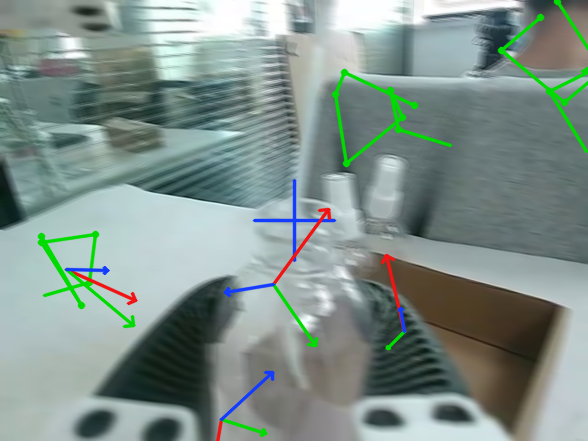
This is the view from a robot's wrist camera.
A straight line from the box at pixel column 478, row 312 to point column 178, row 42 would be 38 inches long.
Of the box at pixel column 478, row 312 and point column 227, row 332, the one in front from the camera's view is point column 227, row 332.
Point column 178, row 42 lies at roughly 40 inches from the camera.
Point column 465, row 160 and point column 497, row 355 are 8 inches apart.
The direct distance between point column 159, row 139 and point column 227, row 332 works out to 39 inches.
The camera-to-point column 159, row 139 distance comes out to 40 inches.
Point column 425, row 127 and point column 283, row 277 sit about 15 inches from each other.
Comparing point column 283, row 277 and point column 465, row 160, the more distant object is point column 465, row 160.
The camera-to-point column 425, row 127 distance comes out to 17 inches.
